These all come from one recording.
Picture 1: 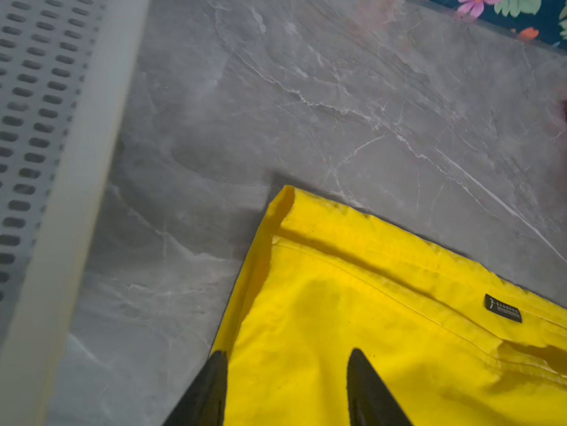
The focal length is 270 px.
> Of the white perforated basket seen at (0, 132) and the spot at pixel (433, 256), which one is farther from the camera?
The spot at pixel (433, 256), by depth.
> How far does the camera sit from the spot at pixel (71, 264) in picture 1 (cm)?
16.9 cm.
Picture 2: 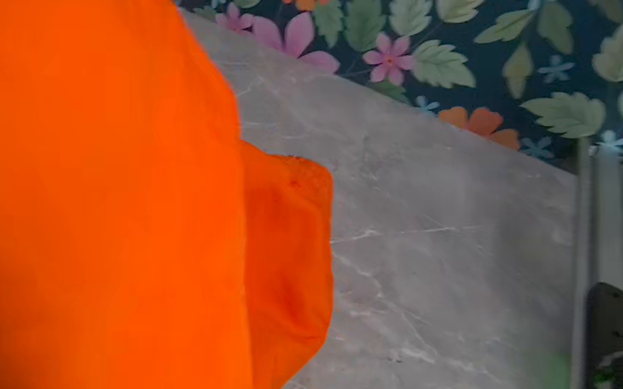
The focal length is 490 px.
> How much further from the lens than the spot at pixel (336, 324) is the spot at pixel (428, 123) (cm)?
Approximately 22.1 cm.
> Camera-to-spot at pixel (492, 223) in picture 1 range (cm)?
Its depth is about 28.8 cm.
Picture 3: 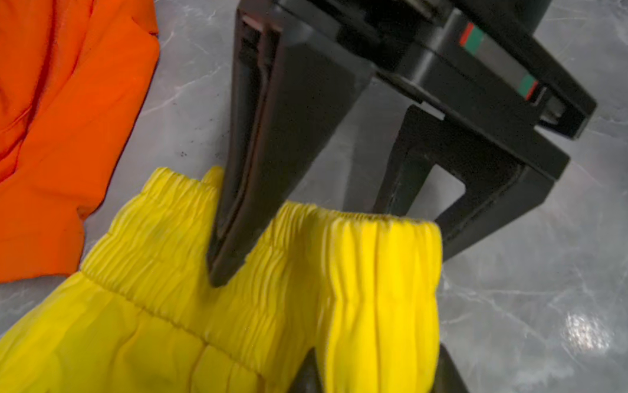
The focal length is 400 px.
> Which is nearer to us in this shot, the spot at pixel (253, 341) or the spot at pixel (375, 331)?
The spot at pixel (375, 331), by the look of it.
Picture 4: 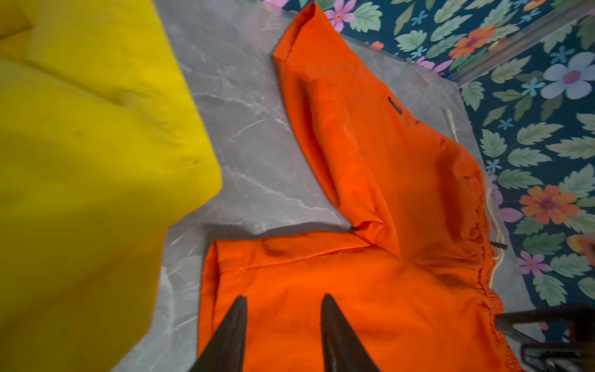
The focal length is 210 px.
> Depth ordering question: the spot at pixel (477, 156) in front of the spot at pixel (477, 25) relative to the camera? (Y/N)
N
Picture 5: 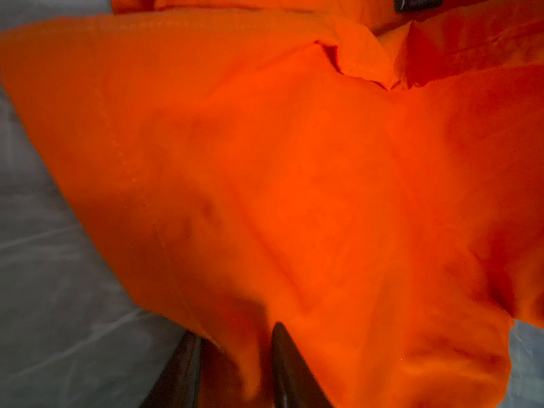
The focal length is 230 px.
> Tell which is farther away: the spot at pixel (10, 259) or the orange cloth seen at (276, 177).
The orange cloth seen at (276, 177) is further away.
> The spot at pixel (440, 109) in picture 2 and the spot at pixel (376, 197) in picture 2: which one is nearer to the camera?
That would be the spot at pixel (376, 197) in picture 2.
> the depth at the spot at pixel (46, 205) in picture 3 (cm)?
22.9 cm, roughly.
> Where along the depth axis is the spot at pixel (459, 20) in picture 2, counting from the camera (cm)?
Maybe 60.2 cm.
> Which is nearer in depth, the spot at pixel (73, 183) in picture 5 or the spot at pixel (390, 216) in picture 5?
The spot at pixel (73, 183) in picture 5, I think.
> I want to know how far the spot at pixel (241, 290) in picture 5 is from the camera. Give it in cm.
That's 8.9 cm.
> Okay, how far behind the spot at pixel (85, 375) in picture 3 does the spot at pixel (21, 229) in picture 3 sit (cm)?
Roughly 5.6 cm.
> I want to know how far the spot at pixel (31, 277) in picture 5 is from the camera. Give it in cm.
It's 6.1 cm away.
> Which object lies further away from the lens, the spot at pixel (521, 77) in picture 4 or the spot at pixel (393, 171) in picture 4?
the spot at pixel (521, 77) in picture 4
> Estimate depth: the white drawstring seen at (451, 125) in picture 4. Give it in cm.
Somewhere near 49.5 cm.
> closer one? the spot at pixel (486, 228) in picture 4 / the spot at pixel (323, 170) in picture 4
That's the spot at pixel (323, 170) in picture 4.
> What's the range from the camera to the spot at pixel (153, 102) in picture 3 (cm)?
I'd estimate 27.7 cm.
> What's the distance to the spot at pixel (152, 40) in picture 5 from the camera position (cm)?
Maybe 7.5 cm.
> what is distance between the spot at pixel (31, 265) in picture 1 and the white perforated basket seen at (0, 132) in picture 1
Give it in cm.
Straight line: 7.8 cm.
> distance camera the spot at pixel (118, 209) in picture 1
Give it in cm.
Somewhere near 18.3 cm.
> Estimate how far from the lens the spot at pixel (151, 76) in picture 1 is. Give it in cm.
That's 20.7 cm.
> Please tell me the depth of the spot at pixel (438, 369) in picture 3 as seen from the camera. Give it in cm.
7.7 cm from the camera.
